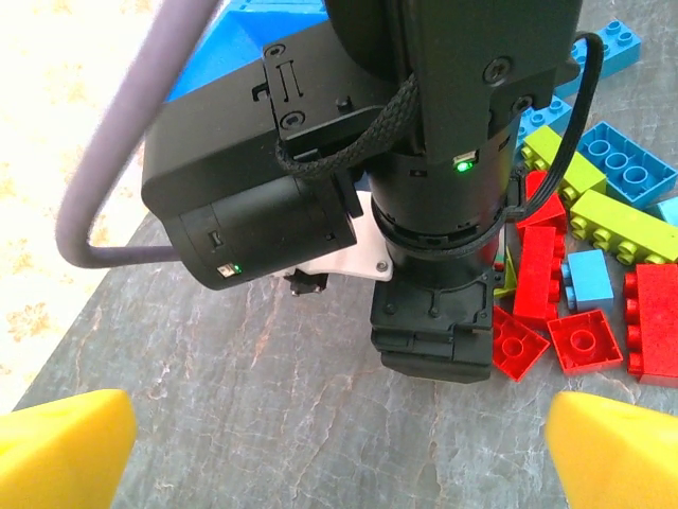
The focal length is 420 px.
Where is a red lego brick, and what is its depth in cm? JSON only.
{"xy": [585, 341], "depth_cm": 25.2}
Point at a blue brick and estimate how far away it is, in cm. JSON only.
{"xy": [639, 177], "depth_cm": 27.5}
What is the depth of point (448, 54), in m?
0.08
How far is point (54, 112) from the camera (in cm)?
49.8
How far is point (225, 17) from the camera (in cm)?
47.0
